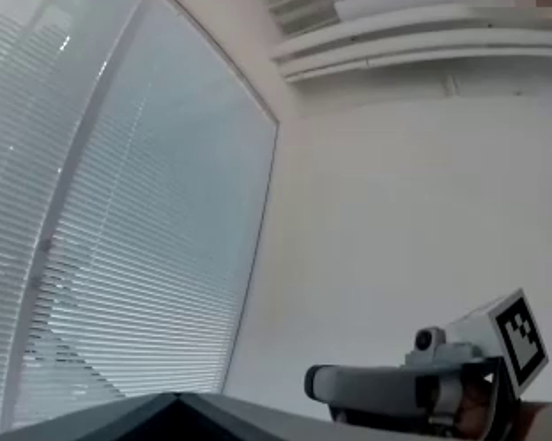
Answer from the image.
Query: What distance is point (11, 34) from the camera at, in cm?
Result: That's 42.2 centimeters.
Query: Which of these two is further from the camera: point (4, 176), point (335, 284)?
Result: Point (335, 284) is further away.
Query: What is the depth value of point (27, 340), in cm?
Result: Depth: 43.8 centimeters.
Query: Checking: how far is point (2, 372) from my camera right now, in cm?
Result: That's 36.2 centimeters.
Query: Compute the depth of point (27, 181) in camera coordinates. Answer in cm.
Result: Approximately 48.2 centimeters.
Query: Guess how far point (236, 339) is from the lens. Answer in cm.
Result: I'd say 132.9 centimeters.
